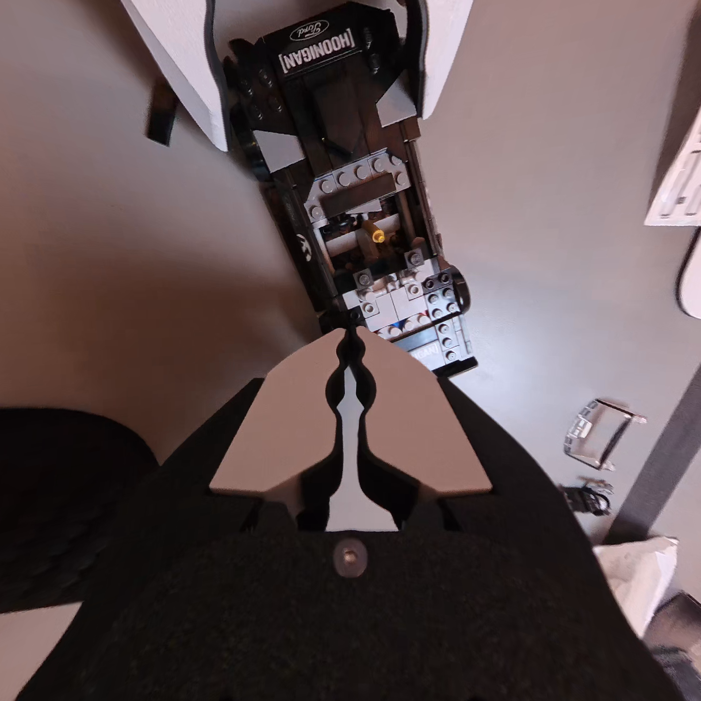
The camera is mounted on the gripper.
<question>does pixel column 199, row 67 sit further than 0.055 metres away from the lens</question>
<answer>Yes.</answer>
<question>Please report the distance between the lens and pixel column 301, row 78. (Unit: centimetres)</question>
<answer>11.0 centimetres.</answer>
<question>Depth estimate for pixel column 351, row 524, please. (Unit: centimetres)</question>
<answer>21.9 centimetres.</answer>
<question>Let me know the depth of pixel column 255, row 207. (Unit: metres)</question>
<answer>0.147 metres.</answer>
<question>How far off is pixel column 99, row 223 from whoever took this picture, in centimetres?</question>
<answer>14.0 centimetres.</answer>
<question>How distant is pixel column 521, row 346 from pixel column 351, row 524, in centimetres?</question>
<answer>17.5 centimetres.</answer>
